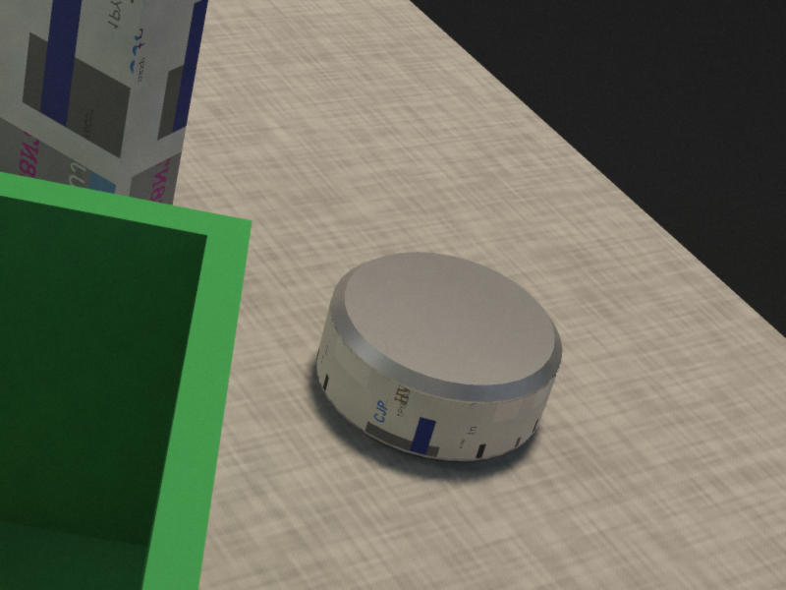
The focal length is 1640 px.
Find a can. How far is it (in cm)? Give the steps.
Location: (437, 356)
Edge pixels: (324, 324), (550, 389)
Span in the image = √((550 − 324)² + (389 − 324)²) = 235 px
True span ≈ 8.2 cm
Depth = focal length × true span / span in the image = 1640 × 8.2 / 235 = 57.2 cm
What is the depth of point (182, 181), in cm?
68.1
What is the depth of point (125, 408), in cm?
47.3
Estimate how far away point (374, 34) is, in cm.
83.1
